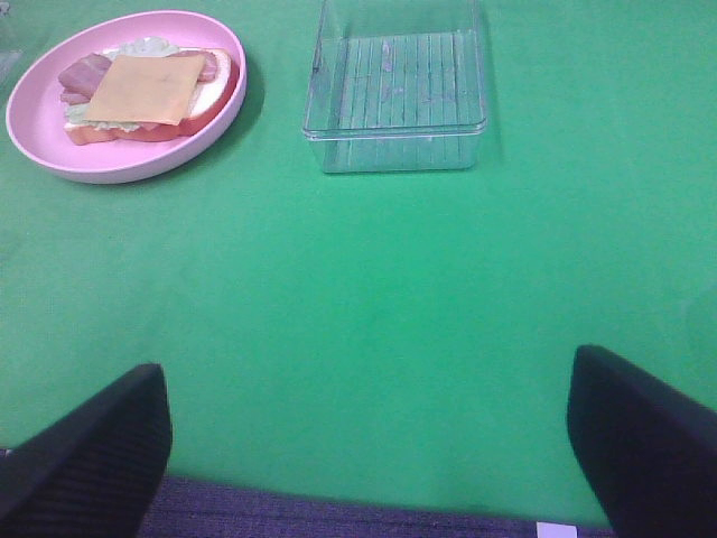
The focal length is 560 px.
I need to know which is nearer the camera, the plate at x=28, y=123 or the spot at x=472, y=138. The spot at x=472, y=138 is in front.
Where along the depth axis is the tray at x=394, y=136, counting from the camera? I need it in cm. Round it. Its depth is about 40 cm.
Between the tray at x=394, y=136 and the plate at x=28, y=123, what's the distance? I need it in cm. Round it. ~32 cm
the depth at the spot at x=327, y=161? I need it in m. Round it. The depth is 0.43 m.
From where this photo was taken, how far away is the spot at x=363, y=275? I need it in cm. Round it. 39 cm, roughly.
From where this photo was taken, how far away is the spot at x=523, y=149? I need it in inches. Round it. About 17 in from the camera.
